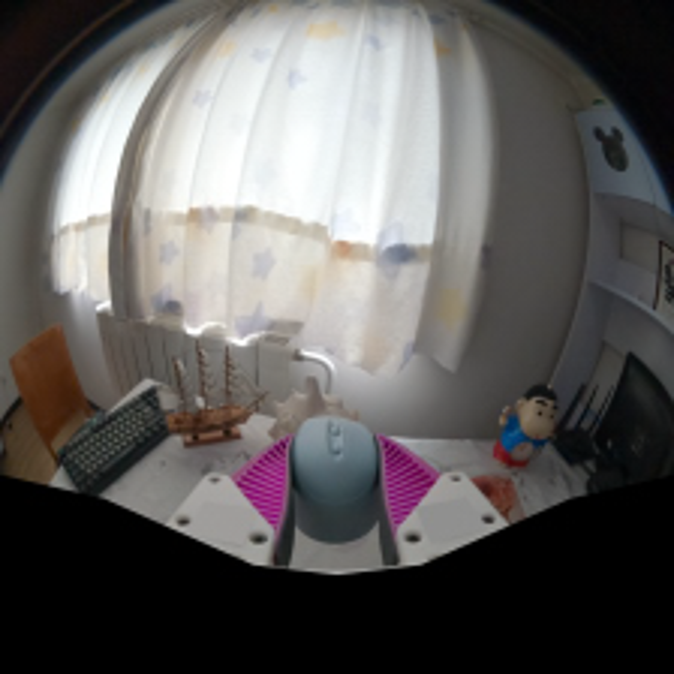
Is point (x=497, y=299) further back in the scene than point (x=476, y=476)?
Yep
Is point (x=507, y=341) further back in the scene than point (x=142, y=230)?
Yep
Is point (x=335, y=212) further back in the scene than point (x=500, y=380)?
Nope
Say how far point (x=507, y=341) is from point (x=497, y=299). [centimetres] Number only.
14.6
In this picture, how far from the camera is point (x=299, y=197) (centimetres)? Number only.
61.1
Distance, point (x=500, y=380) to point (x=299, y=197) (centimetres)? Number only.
83.7
